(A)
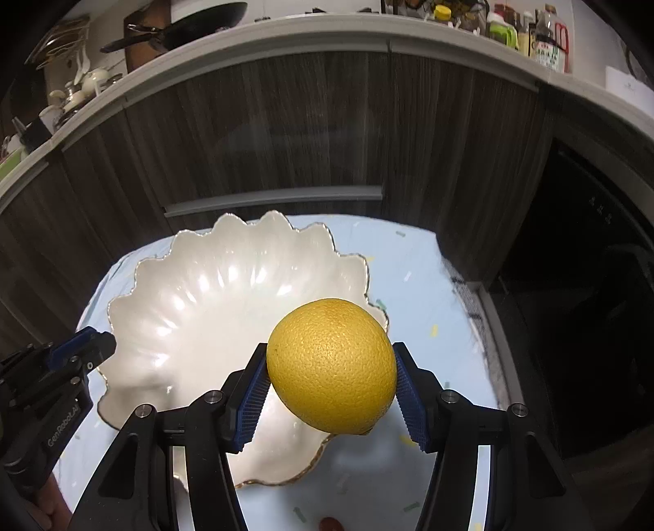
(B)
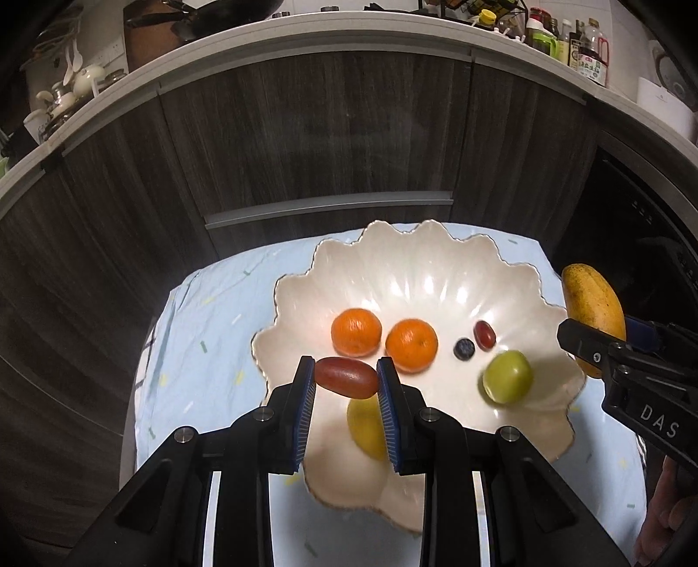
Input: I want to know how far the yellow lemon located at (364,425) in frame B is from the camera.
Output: Somewhere near 16.7cm.
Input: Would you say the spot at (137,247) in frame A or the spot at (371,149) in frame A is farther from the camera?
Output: The spot at (137,247) in frame A is further.
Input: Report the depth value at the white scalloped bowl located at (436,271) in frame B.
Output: Roughly 27.8cm from the viewpoint.
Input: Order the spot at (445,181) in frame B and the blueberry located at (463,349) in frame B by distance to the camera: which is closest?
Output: Looks like the blueberry located at (463,349) in frame B.
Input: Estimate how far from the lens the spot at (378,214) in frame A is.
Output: 58.5cm, roughly.
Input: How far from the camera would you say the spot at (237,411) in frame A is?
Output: About 6.6cm from the camera.
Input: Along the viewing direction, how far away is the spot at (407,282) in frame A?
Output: Around 27.7cm.
